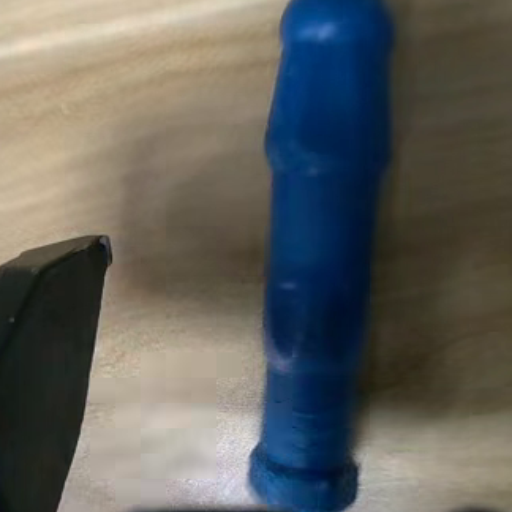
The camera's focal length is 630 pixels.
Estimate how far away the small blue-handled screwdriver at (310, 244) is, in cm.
10.1
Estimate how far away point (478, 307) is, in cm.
10.6
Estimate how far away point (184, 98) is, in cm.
11.8
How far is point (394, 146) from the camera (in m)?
0.110
